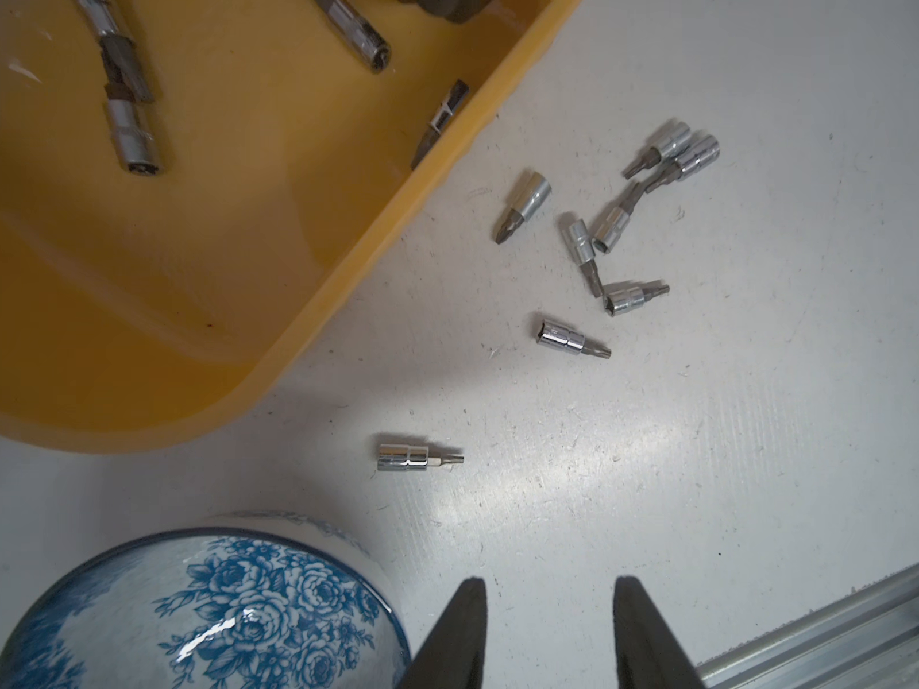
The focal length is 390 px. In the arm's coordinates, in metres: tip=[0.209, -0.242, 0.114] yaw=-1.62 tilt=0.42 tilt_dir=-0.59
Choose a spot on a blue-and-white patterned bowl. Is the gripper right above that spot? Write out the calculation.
Blue-and-white patterned bowl: pixel (236, 604)
Going straight down, the gripper lands at: (471, 443)
Gap right in the image ≈ -0.101 m
Gap up in the image ≈ -0.055 m
Image right, in the arm's axes = (cos(yaw), sin(yaw)) = (cos(-1.62), sin(-1.62)) = (-0.049, -0.999)
Image up, in the arm's axes = (-sin(yaw), cos(yaw)) = (0.999, -0.049)
Move = gap right × image right + gap up × image up = -0.101 × (-0.049, -0.999) + (-0.055) × (0.999, -0.049) = (-0.050, 0.104) m
Target = tip + move = (0.209, -0.242) + (-0.050, 0.104) = (0.159, -0.138) m
Length of the move = √((-0.050)² + 0.104²) = 0.115 m
Lined up (within 0.02 m)? 0.115 ≥ 0.02, so no
